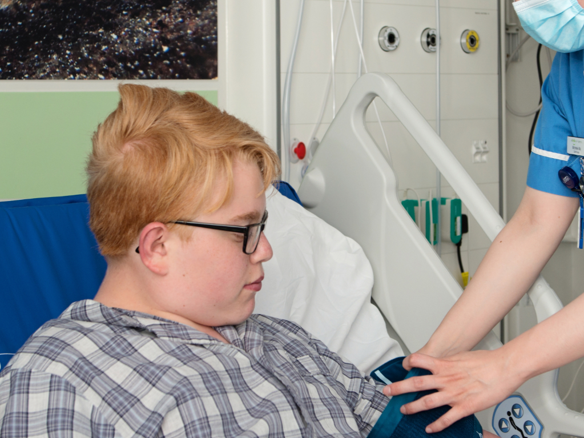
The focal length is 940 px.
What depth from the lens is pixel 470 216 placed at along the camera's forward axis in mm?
2949

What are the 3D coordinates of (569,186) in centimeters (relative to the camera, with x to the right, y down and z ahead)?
(51, -6, 169)

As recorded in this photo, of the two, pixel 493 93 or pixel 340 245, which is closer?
pixel 340 245

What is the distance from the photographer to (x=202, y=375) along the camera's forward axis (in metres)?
1.31

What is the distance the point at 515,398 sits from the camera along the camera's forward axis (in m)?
1.74

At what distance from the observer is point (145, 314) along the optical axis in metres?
1.38

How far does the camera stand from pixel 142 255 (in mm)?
1371

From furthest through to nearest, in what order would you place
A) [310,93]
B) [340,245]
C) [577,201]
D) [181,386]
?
1. [310,93]
2. [340,245]
3. [577,201]
4. [181,386]

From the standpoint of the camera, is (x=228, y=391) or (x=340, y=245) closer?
(x=228, y=391)

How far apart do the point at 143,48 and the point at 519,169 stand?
1.46m

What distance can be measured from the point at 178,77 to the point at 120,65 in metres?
0.17

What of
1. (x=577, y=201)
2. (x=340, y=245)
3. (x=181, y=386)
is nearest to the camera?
(x=181, y=386)

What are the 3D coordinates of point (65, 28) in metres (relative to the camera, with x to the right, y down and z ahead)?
(-0.55, -0.47, 2.31)

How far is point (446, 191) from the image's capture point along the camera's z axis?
2.89 m

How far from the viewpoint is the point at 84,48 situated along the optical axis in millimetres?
2339

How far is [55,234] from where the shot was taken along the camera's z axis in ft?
6.20

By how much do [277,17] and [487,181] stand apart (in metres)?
0.89

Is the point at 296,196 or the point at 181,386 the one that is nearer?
the point at 181,386

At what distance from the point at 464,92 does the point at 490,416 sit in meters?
1.32

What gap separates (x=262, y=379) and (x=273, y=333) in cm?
24

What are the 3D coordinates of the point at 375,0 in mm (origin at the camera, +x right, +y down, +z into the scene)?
(238, -622, 2664)

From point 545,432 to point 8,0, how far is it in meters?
1.54

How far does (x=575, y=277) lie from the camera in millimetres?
3344
